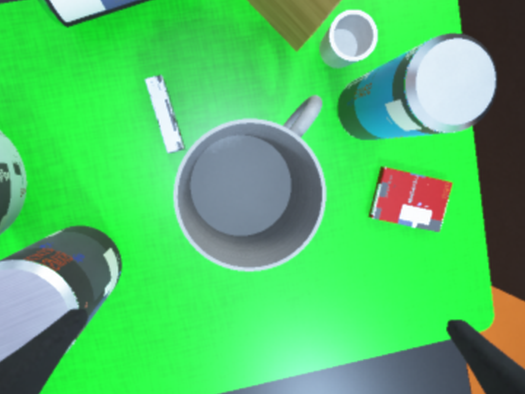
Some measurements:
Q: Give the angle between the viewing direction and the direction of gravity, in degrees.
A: around 9°
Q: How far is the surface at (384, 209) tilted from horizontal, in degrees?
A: around 1°
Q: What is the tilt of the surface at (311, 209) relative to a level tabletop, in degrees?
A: around 88°
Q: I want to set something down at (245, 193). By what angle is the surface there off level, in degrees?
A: around 0°
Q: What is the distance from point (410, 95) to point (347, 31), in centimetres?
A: around 14 centimetres
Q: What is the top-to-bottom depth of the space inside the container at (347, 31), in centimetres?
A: around 3 centimetres
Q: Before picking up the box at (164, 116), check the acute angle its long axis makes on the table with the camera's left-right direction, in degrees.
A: around 75°
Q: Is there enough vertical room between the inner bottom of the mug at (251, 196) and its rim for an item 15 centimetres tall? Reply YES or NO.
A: NO
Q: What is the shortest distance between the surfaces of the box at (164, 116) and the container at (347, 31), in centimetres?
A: around 13 centimetres
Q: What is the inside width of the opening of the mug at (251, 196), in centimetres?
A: around 9 centimetres
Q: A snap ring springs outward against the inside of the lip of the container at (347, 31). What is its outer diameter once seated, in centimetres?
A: around 3 centimetres
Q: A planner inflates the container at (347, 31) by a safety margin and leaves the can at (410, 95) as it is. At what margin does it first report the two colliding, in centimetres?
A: around 1 centimetre
